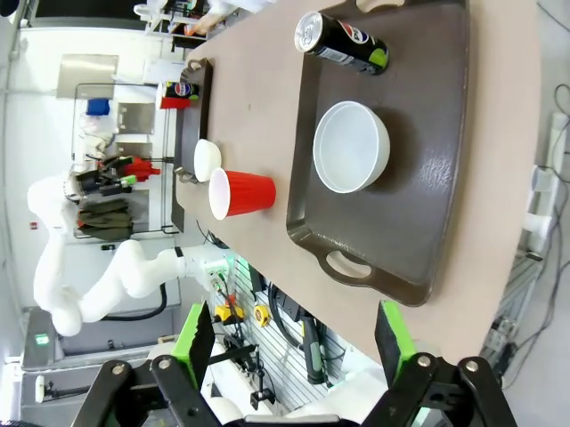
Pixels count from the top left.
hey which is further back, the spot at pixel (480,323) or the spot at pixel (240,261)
The spot at pixel (240,261)
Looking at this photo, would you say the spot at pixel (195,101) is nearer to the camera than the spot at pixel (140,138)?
Yes
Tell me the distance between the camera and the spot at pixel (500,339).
1.071 metres
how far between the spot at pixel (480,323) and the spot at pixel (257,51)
0.668 metres
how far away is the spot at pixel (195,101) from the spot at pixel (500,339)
1.481 metres
